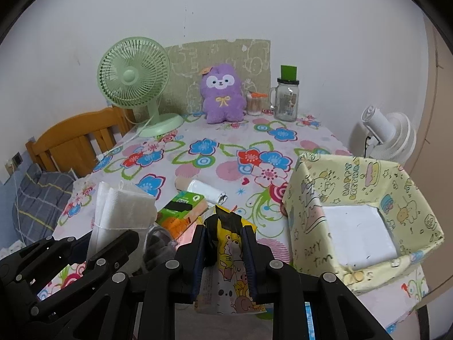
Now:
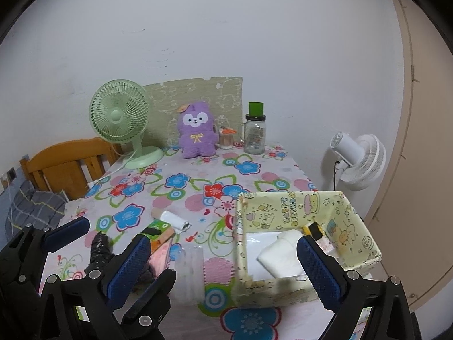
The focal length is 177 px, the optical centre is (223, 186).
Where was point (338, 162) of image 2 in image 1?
[369, 137]
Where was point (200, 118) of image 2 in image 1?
[226, 80]
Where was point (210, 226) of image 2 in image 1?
[251, 199]
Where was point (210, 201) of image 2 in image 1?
[247, 169]
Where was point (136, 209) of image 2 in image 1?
[155, 180]
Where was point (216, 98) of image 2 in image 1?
[242, 61]
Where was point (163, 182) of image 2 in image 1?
[186, 149]
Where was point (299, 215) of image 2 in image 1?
[359, 187]
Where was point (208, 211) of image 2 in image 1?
[246, 180]
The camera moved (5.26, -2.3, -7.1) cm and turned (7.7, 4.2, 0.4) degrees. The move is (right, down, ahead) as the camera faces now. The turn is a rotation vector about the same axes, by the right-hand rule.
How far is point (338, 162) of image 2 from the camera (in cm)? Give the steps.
Match in image 1: (369, 137)
Lens distortion: too large to triangulate
Depth by eye ≈ 67.8 cm
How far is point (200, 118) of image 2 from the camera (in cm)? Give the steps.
Match in image 1: (226, 80)
Lens distortion: too large to triangulate
Depth by eye ≈ 60.7 cm
